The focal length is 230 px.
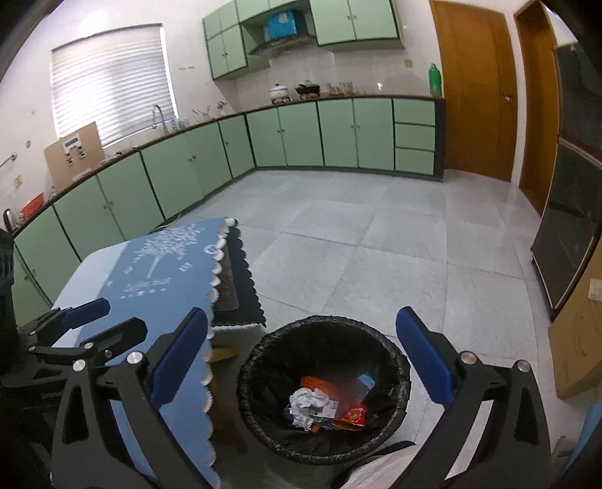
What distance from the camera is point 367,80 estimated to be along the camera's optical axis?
6.221ft

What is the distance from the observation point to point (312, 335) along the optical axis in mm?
514

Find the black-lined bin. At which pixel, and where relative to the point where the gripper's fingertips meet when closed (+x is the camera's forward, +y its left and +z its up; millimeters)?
[324, 388], offset (396, -56, -339)

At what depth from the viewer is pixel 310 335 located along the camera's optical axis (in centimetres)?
51.4

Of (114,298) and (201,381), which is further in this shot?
(114,298)

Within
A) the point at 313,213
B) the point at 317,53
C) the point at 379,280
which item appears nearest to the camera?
the point at 379,280

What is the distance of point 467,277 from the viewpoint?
868mm

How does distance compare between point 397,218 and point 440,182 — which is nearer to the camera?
point 397,218

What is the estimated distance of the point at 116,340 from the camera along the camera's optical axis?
9.4 cm

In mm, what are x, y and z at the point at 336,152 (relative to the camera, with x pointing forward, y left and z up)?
(2093, -330, 907)

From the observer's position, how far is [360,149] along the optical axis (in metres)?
1.96

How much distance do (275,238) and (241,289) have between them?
0.69 meters

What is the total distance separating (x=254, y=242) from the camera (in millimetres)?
1377

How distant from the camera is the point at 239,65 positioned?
199.5 cm

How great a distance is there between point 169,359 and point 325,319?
0.46 meters

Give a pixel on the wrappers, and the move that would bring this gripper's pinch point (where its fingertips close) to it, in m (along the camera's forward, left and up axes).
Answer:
(352,414), offset (0.332, -0.125, -0.391)

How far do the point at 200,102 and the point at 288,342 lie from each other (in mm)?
2893

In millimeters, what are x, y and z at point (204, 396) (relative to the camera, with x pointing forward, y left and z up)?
(207, 114, -174)

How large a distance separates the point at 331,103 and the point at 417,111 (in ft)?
2.56
